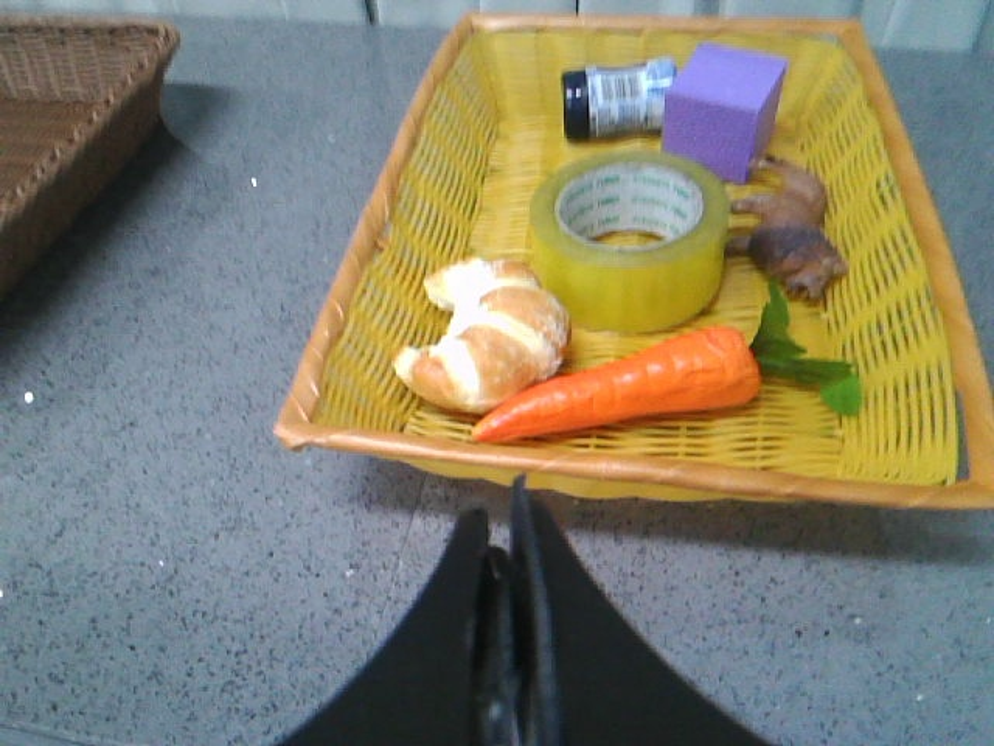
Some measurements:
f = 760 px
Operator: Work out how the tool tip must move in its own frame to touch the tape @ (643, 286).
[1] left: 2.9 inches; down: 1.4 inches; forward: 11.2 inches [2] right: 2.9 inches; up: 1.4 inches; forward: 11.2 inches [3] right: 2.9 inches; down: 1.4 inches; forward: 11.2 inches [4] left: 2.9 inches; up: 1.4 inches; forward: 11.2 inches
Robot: 3
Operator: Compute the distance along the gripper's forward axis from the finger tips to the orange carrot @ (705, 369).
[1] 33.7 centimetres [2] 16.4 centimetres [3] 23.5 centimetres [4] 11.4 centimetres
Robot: 3
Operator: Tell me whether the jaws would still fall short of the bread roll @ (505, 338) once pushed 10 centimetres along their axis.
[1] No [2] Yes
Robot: 2
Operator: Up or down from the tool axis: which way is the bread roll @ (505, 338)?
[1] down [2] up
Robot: 1
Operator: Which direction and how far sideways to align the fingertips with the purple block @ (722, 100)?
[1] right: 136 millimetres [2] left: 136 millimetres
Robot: 1
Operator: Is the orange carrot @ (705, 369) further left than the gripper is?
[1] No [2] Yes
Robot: 1
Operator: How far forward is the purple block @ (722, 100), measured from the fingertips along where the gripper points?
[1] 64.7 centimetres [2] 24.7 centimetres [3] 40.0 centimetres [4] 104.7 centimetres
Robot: 3
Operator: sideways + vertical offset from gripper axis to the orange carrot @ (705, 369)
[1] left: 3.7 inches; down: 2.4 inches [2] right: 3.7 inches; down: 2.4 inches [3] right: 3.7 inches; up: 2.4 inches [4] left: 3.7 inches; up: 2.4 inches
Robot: 2
